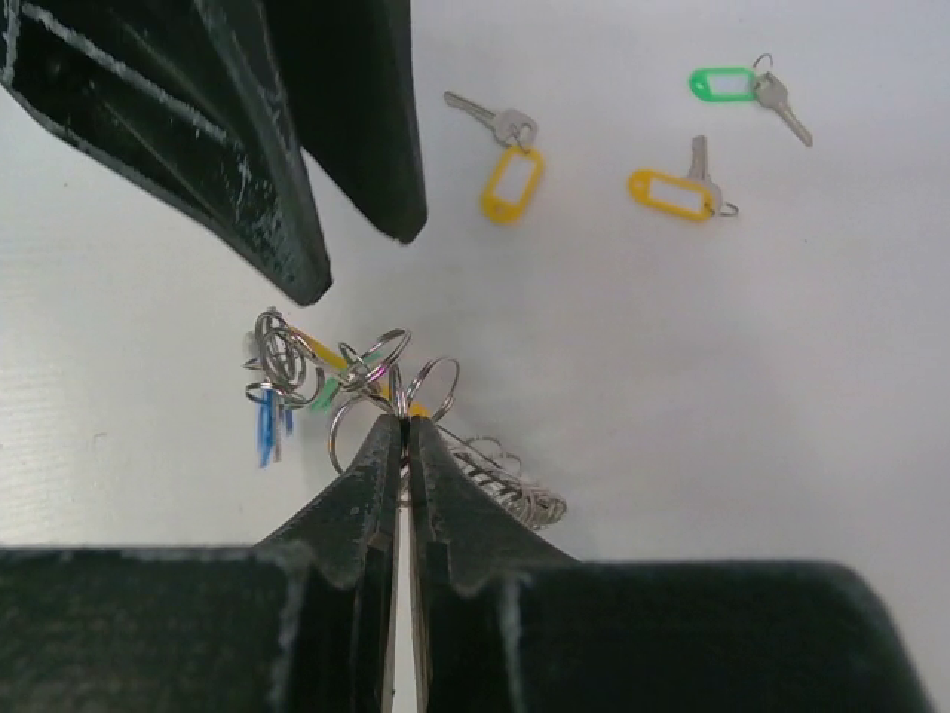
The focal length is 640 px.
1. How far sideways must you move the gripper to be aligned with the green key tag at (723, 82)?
Just about 19.3cm to the right.
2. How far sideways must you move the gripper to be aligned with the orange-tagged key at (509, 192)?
Just about 5.3cm to the right.
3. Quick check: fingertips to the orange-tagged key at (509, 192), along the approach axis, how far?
The orange-tagged key at (509, 192) is 19.1cm ahead.
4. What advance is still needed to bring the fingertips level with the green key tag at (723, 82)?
About 28.9cm, forward only.
